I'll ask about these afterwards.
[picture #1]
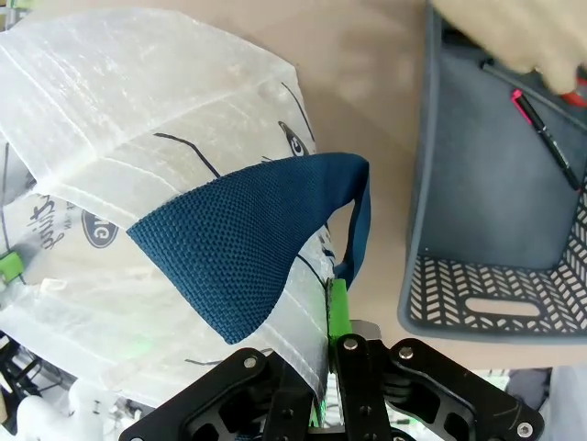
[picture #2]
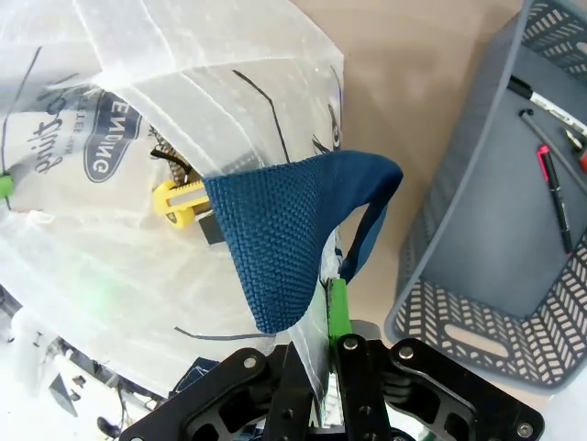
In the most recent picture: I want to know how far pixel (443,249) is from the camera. I'd estimate 38.3 cm.
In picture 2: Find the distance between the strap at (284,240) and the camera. Somewhere near 9.1 cm.
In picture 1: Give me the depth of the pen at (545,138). It's roughly 29.4 cm from the lens.
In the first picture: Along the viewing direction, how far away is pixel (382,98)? I'd estimate 34.1 cm.
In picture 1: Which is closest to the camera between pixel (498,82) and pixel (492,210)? That's pixel (498,82).
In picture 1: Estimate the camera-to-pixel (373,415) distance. Around 7.1 cm.
